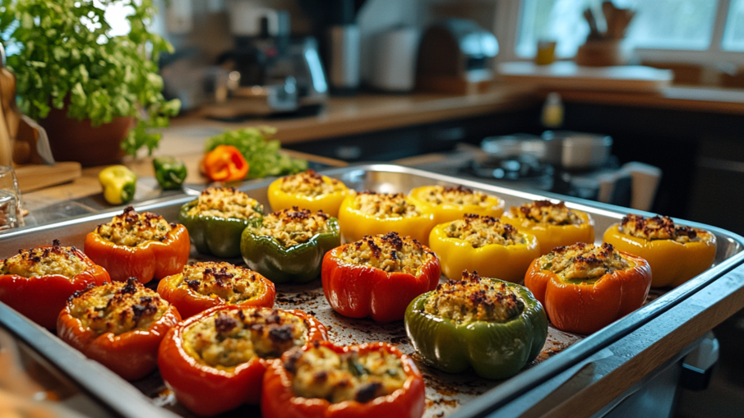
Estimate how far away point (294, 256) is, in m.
0.68
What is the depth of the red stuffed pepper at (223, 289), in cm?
59.5
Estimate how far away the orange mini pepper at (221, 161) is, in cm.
90.8
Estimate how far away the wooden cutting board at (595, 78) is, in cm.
176.7
